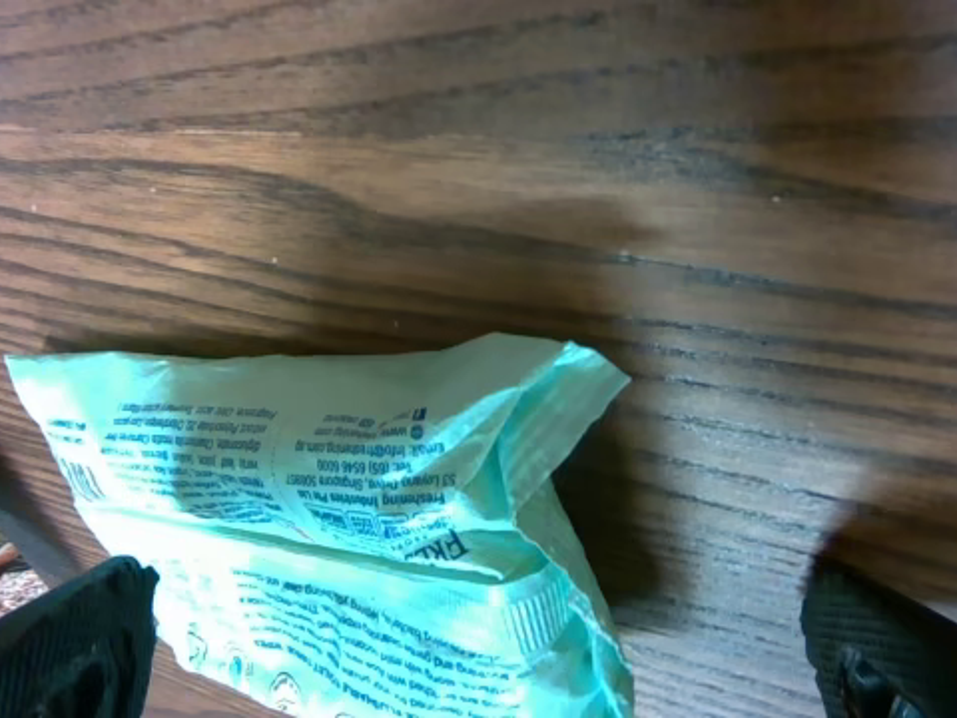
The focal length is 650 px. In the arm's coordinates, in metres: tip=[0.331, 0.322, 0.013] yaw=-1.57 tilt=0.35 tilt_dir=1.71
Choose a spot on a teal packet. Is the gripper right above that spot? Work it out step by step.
Teal packet: pixel (325, 489)
Where the gripper would land: (497, 593)
Offset right in the image ≈ -0.020 m
Offset up in the image ≈ 0.020 m
Image right, in the arm's axes = (cos(yaw), sin(yaw)) = (cos(-1.57), sin(-1.57)) = (0.001, -1.000)
Image up, in the arm's axes = (-sin(yaw), cos(yaw)) = (1.000, 0.001)
Move = offset right × image right + offset up × image up = -0.020 × (0.001, -1.000) + 0.020 × (1.000, 0.001) = (0.020, 0.020) m
New position = tip + move = (0.331, 0.322) + (0.020, 0.020) = (0.351, 0.342) m
Distance to move = √(0.020² + 0.020²) = 0.028 m
Lined up (within 0.02 m)? 0.028 ≥ 0.02, so no
